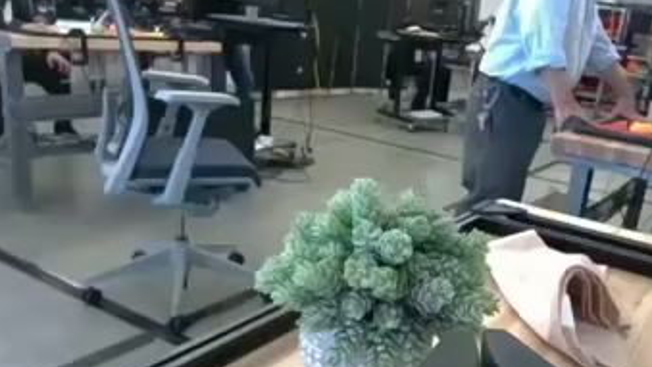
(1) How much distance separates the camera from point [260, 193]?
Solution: 10.5 ft.
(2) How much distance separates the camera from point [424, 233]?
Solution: 1.2 ft.
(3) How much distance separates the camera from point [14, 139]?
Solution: 9.5 ft.
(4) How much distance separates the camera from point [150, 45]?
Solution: 9.0 ft.
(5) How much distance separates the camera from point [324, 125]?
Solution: 15.7 ft.
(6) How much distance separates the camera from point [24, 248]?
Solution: 8.2 ft.
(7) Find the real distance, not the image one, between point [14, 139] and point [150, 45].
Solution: 2.4 ft.
